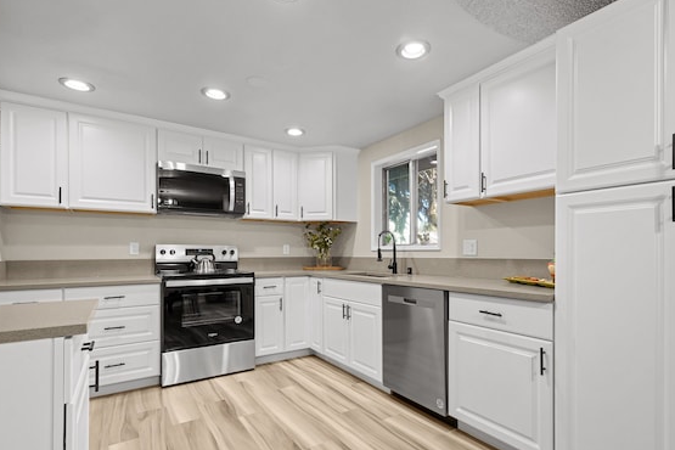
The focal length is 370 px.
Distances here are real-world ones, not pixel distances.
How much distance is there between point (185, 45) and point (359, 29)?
98 centimetres

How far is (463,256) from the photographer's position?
291 centimetres

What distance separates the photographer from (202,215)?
12.1ft

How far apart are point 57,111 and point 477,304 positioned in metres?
3.40

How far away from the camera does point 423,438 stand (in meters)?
2.14

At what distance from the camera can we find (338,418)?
2.41 metres

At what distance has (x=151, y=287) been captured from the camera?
3069 millimetres

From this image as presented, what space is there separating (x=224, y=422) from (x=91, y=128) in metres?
2.53

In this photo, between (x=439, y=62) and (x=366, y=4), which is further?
(x=439, y=62)

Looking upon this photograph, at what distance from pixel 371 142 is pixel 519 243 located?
6.63ft

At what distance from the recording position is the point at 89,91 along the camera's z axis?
2.78m

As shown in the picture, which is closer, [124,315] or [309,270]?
[124,315]

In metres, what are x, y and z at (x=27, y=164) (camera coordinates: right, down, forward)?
(-2.32, -0.45, 2.89)

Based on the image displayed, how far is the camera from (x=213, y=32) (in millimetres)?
2000

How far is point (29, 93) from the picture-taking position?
2835 mm

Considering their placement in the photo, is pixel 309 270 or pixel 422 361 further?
pixel 309 270

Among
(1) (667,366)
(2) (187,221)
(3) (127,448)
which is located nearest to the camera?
(1) (667,366)

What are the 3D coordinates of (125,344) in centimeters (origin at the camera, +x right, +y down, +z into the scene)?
(-163, 92, 294)

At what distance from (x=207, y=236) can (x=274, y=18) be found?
255cm

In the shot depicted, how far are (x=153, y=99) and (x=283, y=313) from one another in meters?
2.15

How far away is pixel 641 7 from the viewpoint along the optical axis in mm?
1425

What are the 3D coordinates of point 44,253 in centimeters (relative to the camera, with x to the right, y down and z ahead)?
(-242, 24, 318)

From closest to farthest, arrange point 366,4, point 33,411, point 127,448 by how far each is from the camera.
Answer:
point 33,411 < point 366,4 < point 127,448
